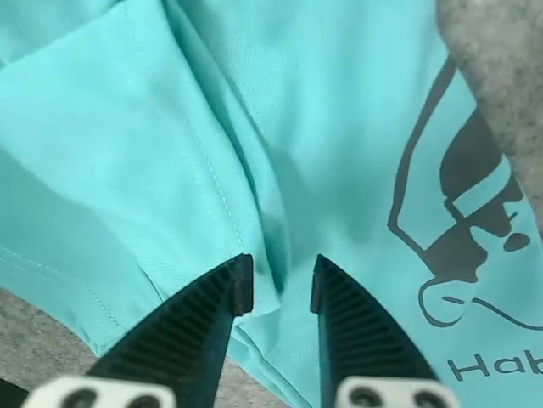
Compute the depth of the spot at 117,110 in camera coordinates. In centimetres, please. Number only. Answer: 12.9
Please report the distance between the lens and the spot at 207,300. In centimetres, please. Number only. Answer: 10.6
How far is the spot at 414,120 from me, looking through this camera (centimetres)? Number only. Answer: 12.6
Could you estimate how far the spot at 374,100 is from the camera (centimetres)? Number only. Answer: 12.3
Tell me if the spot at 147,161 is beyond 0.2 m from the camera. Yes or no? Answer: no
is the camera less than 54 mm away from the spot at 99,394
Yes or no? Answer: no
